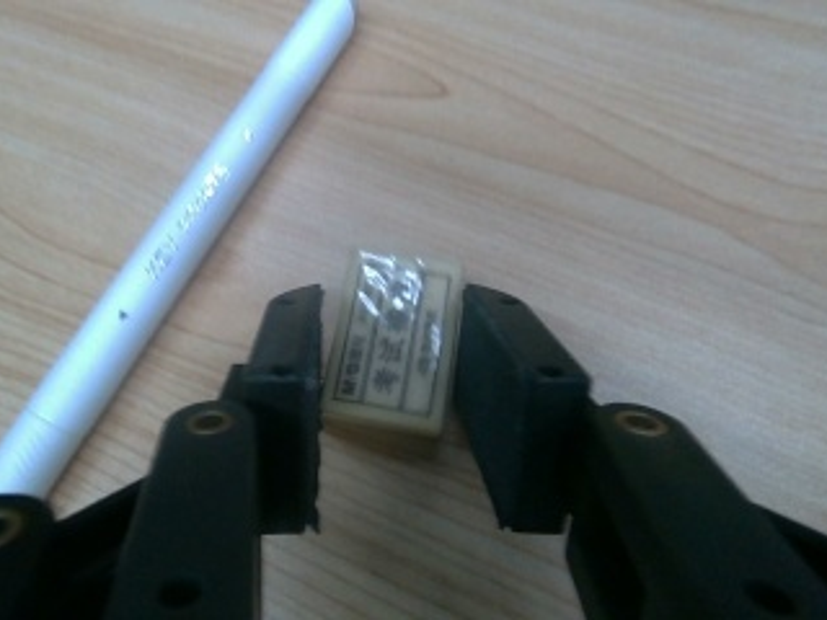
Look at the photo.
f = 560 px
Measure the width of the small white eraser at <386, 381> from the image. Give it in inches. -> That'd be about 0.8 in.
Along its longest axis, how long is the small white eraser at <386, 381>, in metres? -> Best guess, 0.029 m.
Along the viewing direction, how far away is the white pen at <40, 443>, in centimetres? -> Roughly 10.5 cm from the viewpoint.
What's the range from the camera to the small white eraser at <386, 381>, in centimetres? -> Around 9.5 cm.
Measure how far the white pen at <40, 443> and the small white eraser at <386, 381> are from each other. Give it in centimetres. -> About 6.6 cm.
